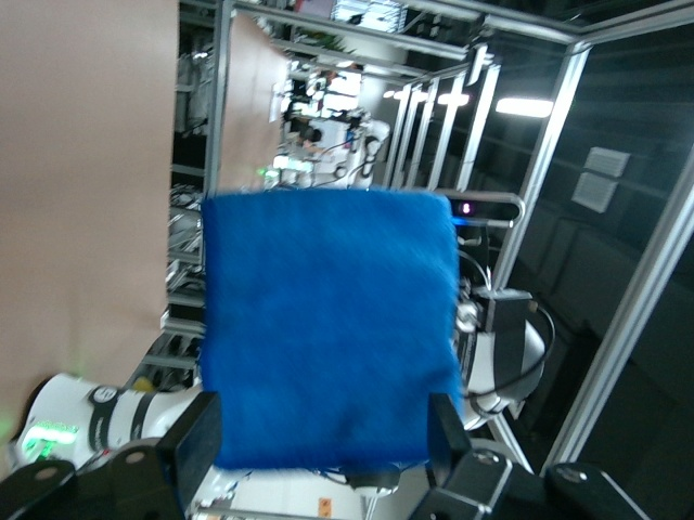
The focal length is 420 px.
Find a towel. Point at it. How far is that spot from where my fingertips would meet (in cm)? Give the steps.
Where the fingertips would meet: at (324, 423), depth ≈ 16.4 cm
Towel: at (325, 325), depth ≈ 16.9 cm
Ahead = object depth − fingertip depth = 16.9 − 16.4 = 0.5 cm
Right of the fingertips ≈ 0.1 cm
Down from the fingertips ≈ -3.8 cm
Total distance = √(ahead² + right² + down²) = √(0.5² + 0.1² + (-3.8)²) = 3.8 cm
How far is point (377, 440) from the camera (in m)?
0.165
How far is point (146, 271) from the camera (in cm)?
125.3
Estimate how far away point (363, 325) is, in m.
0.171
